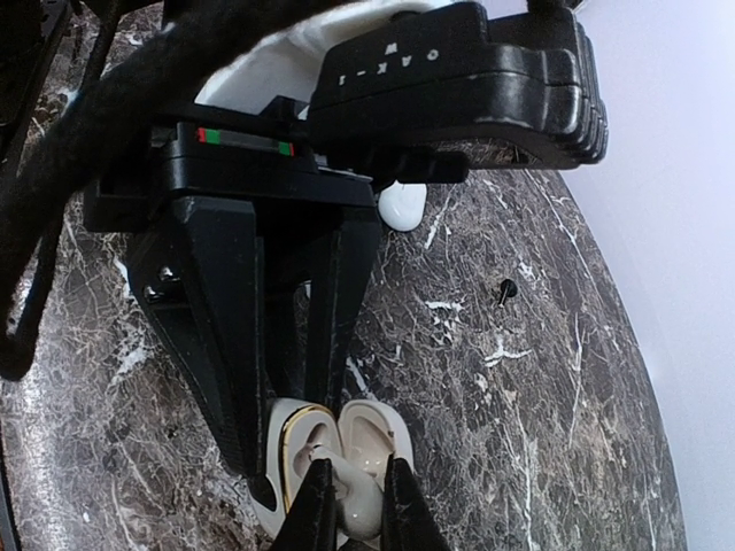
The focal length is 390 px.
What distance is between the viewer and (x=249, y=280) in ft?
0.311

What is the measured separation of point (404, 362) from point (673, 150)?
54.0 cm

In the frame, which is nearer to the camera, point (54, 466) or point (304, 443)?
point (304, 443)

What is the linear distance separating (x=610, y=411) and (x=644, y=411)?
0.114m

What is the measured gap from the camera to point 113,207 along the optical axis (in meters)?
0.094

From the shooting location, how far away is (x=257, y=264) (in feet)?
0.316

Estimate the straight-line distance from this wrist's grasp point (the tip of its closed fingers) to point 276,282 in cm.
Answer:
7.3

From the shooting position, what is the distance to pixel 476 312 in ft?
1.092

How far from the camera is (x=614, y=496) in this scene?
1.061ft

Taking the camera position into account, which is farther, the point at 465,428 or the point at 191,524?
the point at 465,428

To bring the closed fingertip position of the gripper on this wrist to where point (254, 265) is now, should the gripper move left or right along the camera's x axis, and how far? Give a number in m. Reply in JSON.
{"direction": "left", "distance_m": 0.026}

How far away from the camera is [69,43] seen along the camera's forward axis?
0.818 feet

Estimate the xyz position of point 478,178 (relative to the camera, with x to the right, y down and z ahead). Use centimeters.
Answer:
(14.2, -11.5, 43.7)

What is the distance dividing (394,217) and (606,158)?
0.472 metres

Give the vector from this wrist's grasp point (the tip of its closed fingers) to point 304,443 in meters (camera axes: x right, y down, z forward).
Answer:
(-0.015, -0.006, 0.009)

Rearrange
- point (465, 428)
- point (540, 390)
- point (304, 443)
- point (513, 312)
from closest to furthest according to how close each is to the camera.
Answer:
point (304, 443)
point (465, 428)
point (540, 390)
point (513, 312)

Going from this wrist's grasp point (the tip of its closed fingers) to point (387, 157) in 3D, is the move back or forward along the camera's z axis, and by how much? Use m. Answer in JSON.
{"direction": "back", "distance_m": 0.018}

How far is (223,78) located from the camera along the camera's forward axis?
0.283 ft

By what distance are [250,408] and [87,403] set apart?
5.32 inches

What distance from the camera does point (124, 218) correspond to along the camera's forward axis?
102 mm

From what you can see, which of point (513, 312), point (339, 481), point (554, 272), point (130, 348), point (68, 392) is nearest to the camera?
point (339, 481)

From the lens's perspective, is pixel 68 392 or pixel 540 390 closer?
pixel 68 392

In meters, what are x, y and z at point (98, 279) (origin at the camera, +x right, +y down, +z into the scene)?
(-0.151, 0.002, 0.196)

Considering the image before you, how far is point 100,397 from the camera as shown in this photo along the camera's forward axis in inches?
6.74

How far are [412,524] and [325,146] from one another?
74 millimetres

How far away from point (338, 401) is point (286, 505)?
0.037m

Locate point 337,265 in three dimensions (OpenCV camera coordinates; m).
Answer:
(-0.006, -0.003, 0.116)
